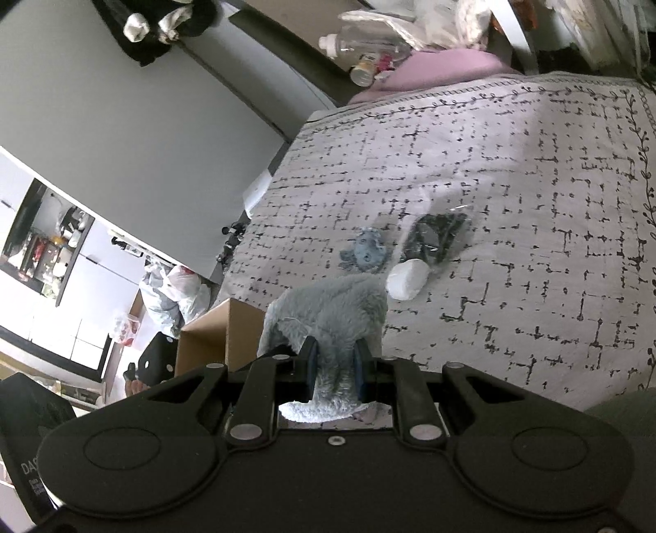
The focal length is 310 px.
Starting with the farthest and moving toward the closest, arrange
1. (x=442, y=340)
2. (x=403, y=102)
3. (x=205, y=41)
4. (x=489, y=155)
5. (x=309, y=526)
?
(x=205, y=41) → (x=403, y=102) → (x=489, y=155) → (x=442, y=340) → (x=309, y=526)

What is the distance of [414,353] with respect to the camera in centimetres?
29.2

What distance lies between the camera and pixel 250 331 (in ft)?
1.280

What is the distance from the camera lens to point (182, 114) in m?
1.208

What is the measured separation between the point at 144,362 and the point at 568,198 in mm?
1629

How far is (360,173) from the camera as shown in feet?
1.551

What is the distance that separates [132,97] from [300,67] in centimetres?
96.5

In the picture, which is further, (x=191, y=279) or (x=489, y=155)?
(x=191, y=279)

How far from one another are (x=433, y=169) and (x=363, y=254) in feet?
0.506

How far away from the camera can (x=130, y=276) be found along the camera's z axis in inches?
84.22

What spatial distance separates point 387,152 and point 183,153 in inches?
47.81

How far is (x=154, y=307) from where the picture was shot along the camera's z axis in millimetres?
1495

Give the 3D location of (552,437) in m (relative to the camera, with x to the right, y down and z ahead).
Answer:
(0.046, 0.035, 0.046)

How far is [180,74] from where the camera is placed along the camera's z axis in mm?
1138

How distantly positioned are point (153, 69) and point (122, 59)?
0.181 m

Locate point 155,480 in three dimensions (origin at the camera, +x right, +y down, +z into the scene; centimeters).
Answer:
(-3.2, 3.6, 3.7)

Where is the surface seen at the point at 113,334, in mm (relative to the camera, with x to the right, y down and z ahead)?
(-1781, 509, 1936)

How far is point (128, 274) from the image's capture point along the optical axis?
2.126 m

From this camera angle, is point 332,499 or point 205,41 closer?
point 332,499

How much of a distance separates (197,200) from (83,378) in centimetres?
243.2

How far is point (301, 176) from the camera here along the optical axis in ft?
1.880

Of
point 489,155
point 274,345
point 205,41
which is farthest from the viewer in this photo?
point 205,41

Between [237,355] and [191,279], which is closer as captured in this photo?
[237,355]
